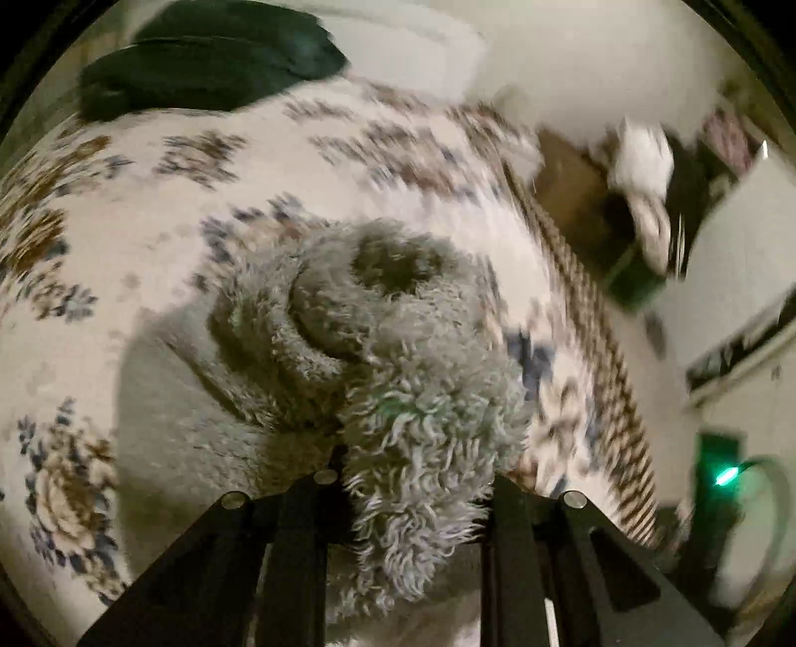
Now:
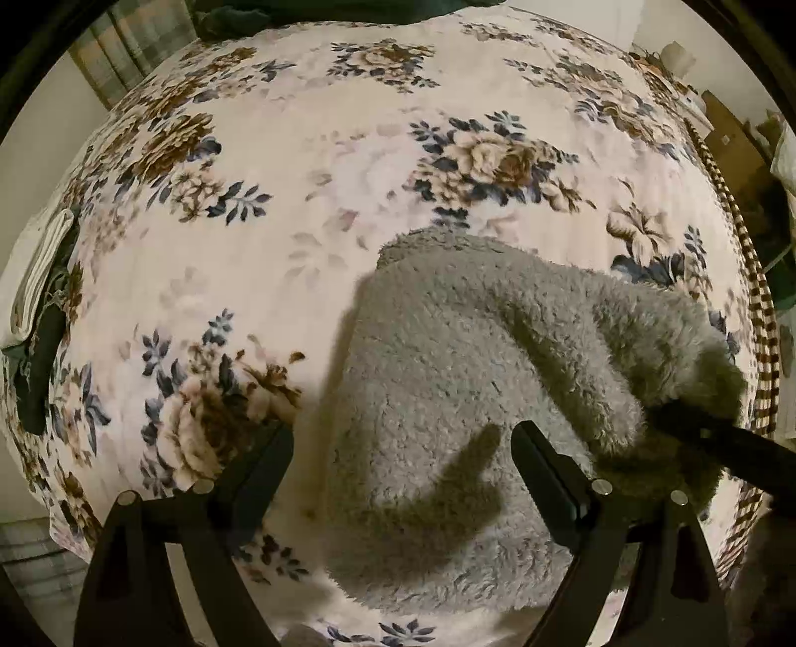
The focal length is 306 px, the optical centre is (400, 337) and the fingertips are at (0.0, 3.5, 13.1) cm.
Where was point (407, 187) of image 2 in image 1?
[188, 282]
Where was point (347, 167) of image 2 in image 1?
[151, 269]
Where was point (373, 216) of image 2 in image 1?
[163, 311]
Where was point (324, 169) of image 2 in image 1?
[135, 273]
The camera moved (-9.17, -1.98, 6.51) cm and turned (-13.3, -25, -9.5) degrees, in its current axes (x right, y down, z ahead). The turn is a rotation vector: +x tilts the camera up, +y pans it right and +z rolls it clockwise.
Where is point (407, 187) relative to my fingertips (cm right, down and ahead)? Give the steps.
In image 1: (188, 282)
Lens distortion: too large to triangulate
Depth by eye ≈ 26.9 cm
Right of the camera ≈ 0.7 cm
Down from the camera ≈ -14.5 cm
Offset = (right, down, depth) − fingertips = (0.7, -14.5, 26.9) − (0.0, 3.5, 13.1) = (0.7, -18.0, 13.8) cm
Would closing now pinch that exact spot? no
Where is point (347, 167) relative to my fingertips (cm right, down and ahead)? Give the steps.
In image 1: (151, 269)
Lens distortion: too large to triangulate
Depth by eye ≈ 27.6 cm
Right of the camera ≈ -5.5 cm
Down from the camera ≈ -17.5 cm
Offset = (right, down, depth) − fingertips = (-5.5, -17.5, 27.6) − (0.0, 3.5, 13.1) = (-5.5, -21.0, 14.5) cm
Would closing now pinch that exact spot? no
